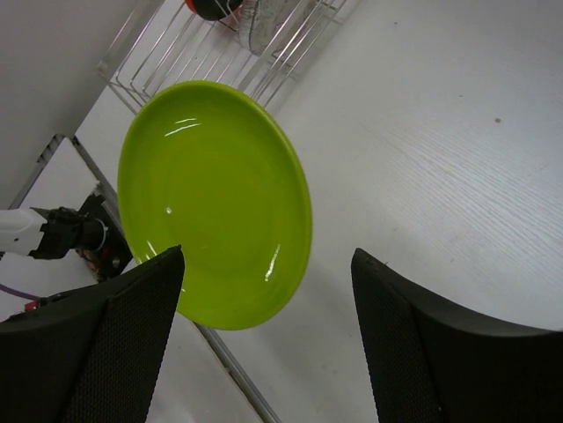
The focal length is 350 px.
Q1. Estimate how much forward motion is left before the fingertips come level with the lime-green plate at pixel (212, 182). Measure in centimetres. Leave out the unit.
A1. 7.5

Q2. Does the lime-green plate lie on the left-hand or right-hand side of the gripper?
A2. left

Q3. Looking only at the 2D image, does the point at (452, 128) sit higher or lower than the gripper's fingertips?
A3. higher

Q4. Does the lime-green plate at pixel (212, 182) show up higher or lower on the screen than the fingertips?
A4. higher

